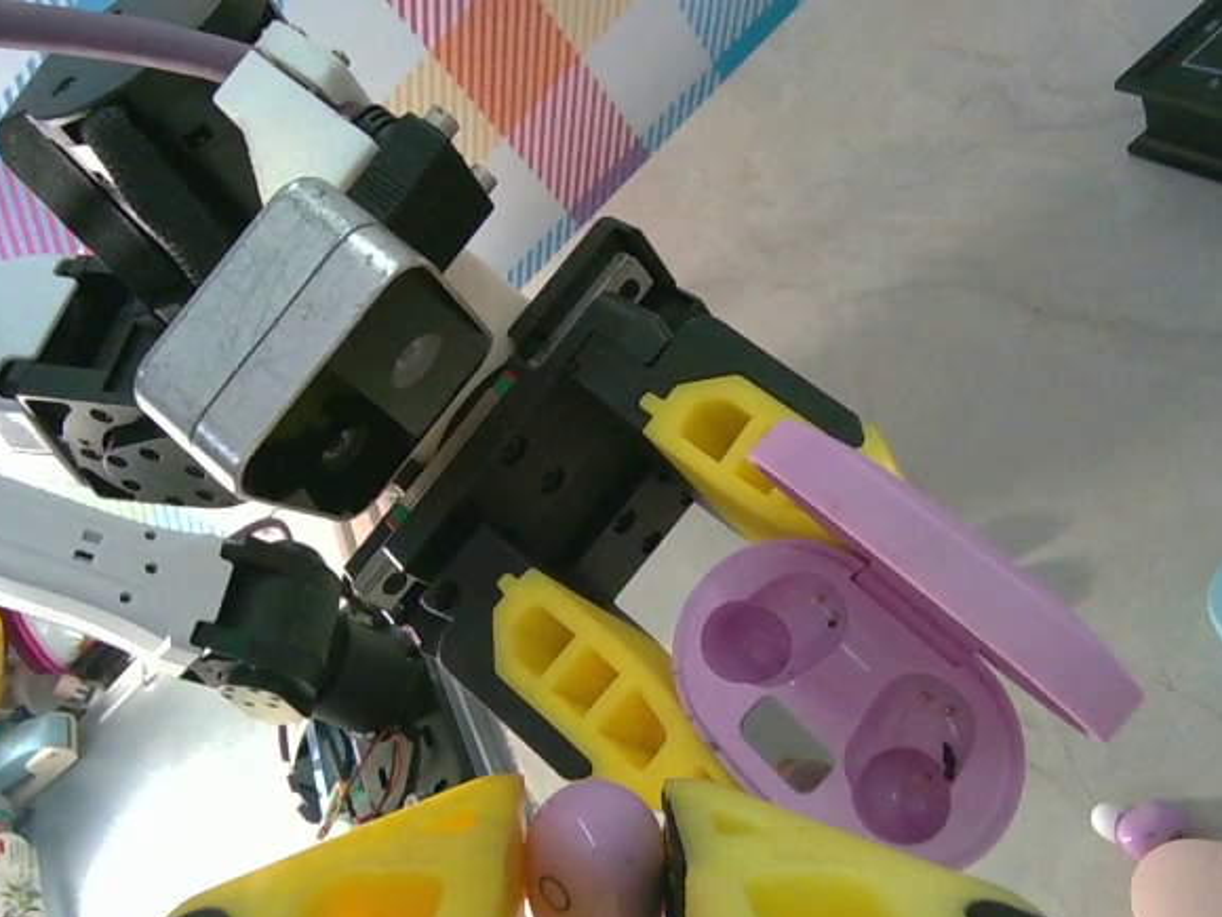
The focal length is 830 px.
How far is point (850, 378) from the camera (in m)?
0.44
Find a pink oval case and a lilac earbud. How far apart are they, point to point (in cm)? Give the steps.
Pink oval case: at (837, 669), depth ≈ 13.1 cm
Lilac earbud: at (1142, 827), depth ≈ 27.1 cm
Difference in the image plane ≈ 16.5 cm
Depth difference = 27.1 − 13.1 = 14.0 cm
Distance = √(difference in the image plane² + depth difference²) = √(16.5² + 14.0²) = 21.6 cm
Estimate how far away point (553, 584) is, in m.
0.15
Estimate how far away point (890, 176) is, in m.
0.50
